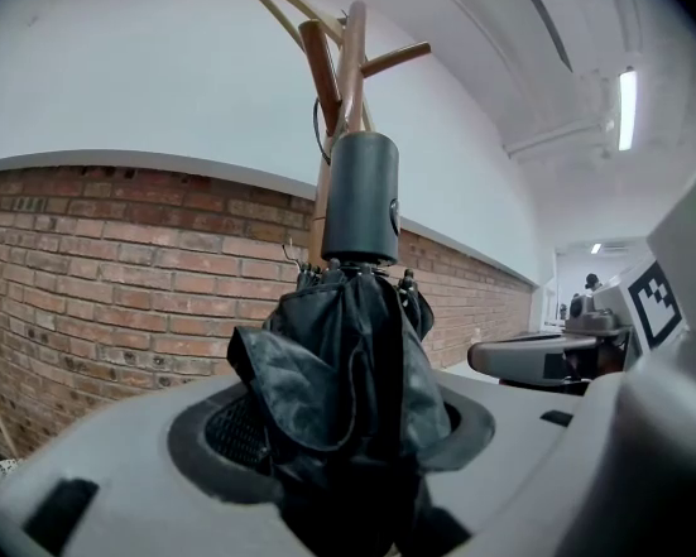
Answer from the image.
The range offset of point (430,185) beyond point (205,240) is 282 mm.
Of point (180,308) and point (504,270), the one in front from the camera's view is point (180,308).
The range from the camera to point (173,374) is 380 mm.
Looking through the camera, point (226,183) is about 451 mm away.
